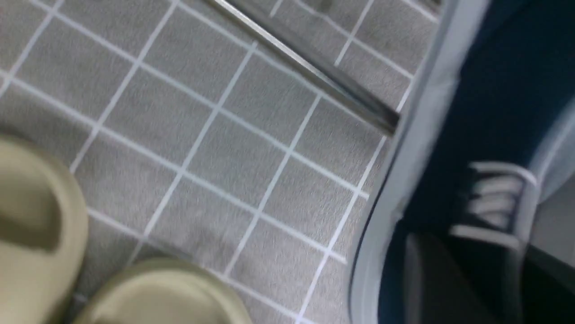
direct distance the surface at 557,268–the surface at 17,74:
25 cm
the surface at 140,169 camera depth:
22 cm
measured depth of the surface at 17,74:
21 cm
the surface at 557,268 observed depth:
10 cm
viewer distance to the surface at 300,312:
24 cm
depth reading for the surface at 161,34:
23 cm
